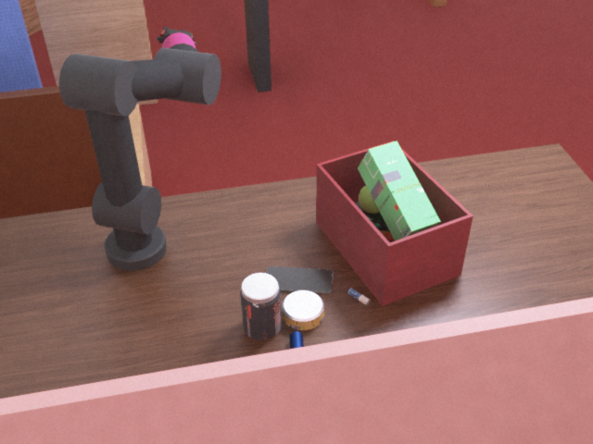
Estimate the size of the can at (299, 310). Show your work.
Actual size ≈ 8.4 cm
Edge pixels: (282, 310), (323, 310)
Size in pixels = 323 - 282 = 41 px
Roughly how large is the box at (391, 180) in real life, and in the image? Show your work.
Actual size ≈ 19.8 cm
Edge pixels: (374, 148), (418, 232)
Size in pixels = √((418 - 374)² + (232 - 148)²) = 95 px
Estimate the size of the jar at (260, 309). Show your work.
Actual size ≈ 13.5 cm
Edge pixels: (258, 273), (263, 339)
Size in pixels = √((263 - 258)² + (339 - 273)²) = 66 px
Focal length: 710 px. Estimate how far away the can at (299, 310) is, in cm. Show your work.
Distance = focal length · actual size / size in pixels = 710 · 8.4 / 41 = 145.5 cm
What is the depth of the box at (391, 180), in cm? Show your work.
Distance = focal length · actual size / size in pixels = 710 · 19.8 / 95 = 148.0 cm
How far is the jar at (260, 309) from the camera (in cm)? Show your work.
Distance = focal length · actual size / size in pixels = 710 · 13.5 / 66 = 145.2 cm
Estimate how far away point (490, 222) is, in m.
1.676
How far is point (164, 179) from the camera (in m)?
3.063
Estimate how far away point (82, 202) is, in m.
2.758
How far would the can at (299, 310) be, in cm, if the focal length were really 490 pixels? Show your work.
Distance = focal length · actual size / size in pixels = 490 · 8.4 / 41 = 100.4 cm
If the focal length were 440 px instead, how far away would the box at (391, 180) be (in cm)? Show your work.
Distance = focal length · actual size / size in pixels = 440 · 19.8 / 95 = 91.7 cm
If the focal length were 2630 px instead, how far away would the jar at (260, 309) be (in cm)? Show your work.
Distance = focal length · actual size / size in pixels = 2630 · 13.5 / 66 = 538.0 cm
